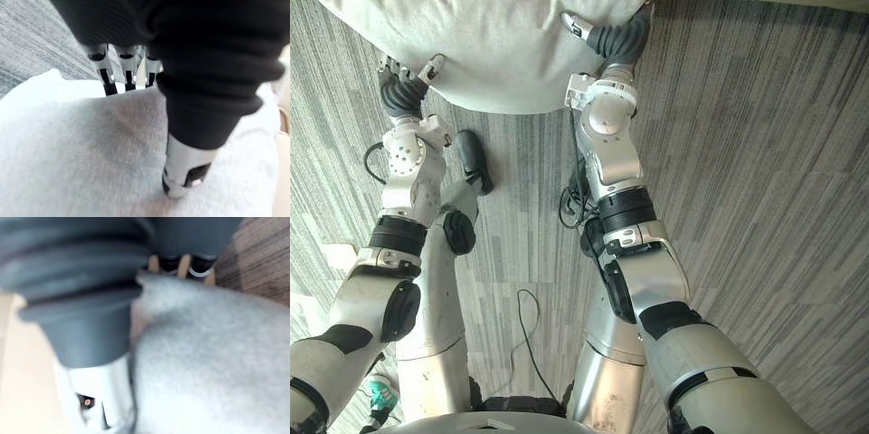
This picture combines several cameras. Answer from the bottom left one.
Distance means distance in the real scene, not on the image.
### Kindly provide the distance between the spot at pixel (x=117, y=292) and the spot at pixel (x=90, y=344).
2.9 cm

### Find the distance between the spot at pixel (x=58, y=347) and the camera.
7.0 cm

### Along the viewing direction, how far away is the spot at pixel (x=80, y=366)?
7.5 cm

### What is the distance between the camera and the spot at pixel (x=128, y=330)?
7.7 cm

